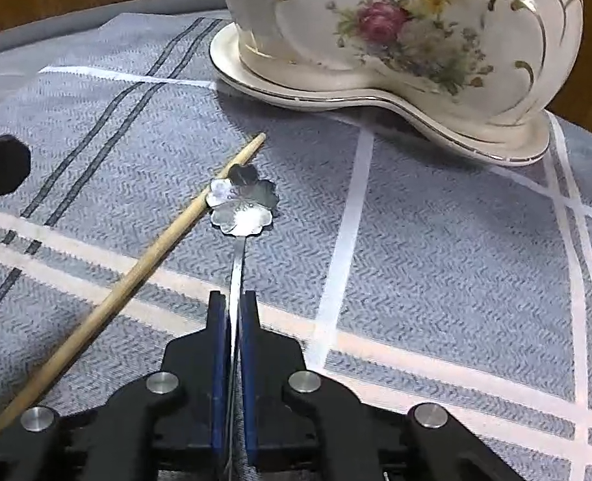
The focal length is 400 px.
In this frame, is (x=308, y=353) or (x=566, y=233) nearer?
(x=308, y=353)

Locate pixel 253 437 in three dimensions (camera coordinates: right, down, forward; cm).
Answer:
(-0.7, 3.8, 7.0)

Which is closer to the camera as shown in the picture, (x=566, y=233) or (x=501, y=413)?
(x=501, y=413)

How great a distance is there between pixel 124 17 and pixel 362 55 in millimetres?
208

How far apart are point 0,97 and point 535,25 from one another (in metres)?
1.407

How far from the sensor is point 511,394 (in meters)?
0.123

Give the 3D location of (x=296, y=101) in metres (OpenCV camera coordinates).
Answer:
(0.001, -0.061, 0.171)

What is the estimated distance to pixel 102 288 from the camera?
13.0 centimetres

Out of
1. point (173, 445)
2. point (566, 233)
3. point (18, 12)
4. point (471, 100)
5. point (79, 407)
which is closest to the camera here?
point (173, 445)

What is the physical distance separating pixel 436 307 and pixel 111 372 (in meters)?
0.115

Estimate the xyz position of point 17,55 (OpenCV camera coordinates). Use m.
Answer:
(-1.038, -0.699, 1.125)

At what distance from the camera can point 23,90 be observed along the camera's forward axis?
19.2 cm

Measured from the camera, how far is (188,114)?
0.189 m

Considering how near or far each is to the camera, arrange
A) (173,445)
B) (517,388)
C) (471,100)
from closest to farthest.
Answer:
(173,445)
(517,388)
(471,100)

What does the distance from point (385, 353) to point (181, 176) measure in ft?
0.356

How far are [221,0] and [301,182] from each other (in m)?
1.523

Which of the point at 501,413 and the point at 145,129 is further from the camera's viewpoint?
the point at 145,129

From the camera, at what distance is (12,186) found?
89 mm

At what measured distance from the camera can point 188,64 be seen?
216 mm

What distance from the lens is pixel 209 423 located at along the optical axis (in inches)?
2.85

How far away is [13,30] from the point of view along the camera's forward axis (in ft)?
3.597

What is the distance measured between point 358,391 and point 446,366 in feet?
0.110

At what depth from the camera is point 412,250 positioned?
156 mm
